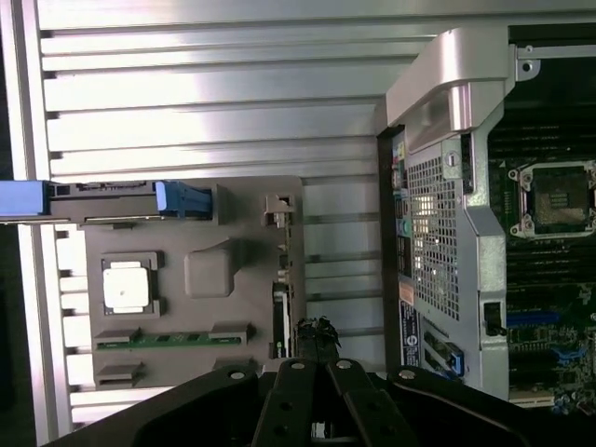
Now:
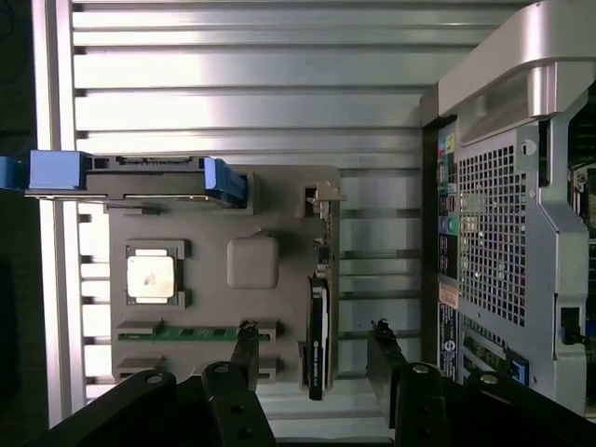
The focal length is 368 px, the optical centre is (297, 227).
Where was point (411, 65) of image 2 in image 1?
[365, 77]
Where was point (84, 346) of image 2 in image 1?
[66, 356]
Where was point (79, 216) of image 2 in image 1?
[56, 233]
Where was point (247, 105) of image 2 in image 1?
[213, 121]
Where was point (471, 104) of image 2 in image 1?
[416, 115]
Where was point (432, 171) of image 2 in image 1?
[388, 177]
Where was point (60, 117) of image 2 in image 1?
[33, 140]
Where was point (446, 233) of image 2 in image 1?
[402, 235]
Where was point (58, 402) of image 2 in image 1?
[43, 411]
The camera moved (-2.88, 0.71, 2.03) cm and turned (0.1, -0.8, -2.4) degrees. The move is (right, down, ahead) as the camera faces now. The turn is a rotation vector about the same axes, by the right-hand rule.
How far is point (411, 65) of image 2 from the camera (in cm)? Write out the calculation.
In image 1: (365, 77)
Lens distortion: small
With the camera's turn undone = (365, 77) rotated by (-0.1, 0.8, 2.4) degrees = (377, 80)
Shift in x = 377 − 411 = -34 px
Pixels from centre = 377 − 297 = 80 px
Depth = (focal length × move right − pixels from centre × move ahead) ÷ shift = (368 × (-2.88) − 80 × 2.03) ÷ (-34) = (-1059.84 − 162.4) ÷ (-34) = -1222.24 ÷ (-34) = 35.9 cm
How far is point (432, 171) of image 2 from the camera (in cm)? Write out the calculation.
In image 1: (388, 177)
Lens distortion: small
With the camera's turn undone = (388, 177) rotated by (-0.1, 0.8, 2.4) degrees = (395, 181)
Shift in x = 395 − 432 = -37 px
Pixels from centre = 395 − 297 = 98 px
Depth = (focal length × move right − pixels from centre × move ahead) ÷ shift = (368 × (-2.88) − 98 × 2.03) ÷ (-37) = (-1059.84 − 198.94) ÷ (-37) = -1258.78 ÷ (-37) = 34.0 cm
